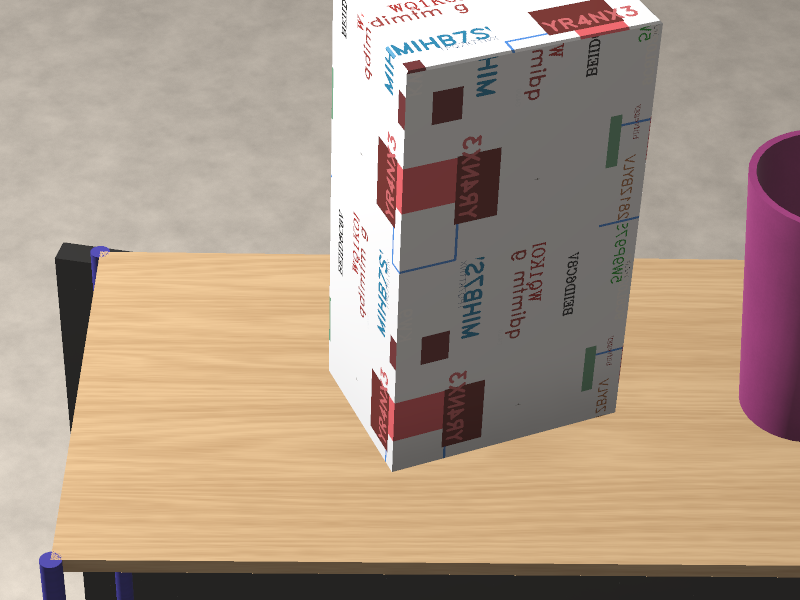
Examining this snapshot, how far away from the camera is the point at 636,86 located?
28.78 inches

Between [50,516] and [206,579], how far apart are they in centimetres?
75.8

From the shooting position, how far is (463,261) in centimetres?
74.7

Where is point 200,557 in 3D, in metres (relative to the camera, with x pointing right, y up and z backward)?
(-0.073, -0.094, -0.757)

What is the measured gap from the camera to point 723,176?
9.774 ft

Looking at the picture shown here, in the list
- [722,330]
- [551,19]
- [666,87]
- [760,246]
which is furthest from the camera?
[666,87]

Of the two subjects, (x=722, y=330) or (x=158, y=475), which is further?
(x=722, y=330)

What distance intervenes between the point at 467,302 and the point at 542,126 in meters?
0.075

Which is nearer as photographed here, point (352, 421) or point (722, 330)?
point (352, 421)

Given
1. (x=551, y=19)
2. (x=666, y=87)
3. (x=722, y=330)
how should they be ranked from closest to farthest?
1. (x=551, y=19)
2. (x=722, y=330)
3. (x=666, y=87)

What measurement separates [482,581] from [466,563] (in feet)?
2.832

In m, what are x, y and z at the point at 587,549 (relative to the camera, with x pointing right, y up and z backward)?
(0.069, -0.092, -0.767)

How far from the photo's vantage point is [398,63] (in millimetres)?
692

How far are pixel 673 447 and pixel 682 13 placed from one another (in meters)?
2.610

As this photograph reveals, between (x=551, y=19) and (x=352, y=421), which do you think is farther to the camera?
(x=352, y=421)

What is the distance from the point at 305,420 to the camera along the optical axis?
2.688 ft

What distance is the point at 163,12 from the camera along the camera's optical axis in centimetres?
330.1

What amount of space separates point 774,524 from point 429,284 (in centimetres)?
16.2

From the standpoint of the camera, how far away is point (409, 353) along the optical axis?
0.763 meters

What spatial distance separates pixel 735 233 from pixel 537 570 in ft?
7.070

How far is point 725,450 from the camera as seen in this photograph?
813 millimetres

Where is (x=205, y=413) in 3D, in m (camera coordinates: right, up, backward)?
(-0.077, -0.045, -0.821)

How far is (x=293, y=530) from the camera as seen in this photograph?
77.0 cm
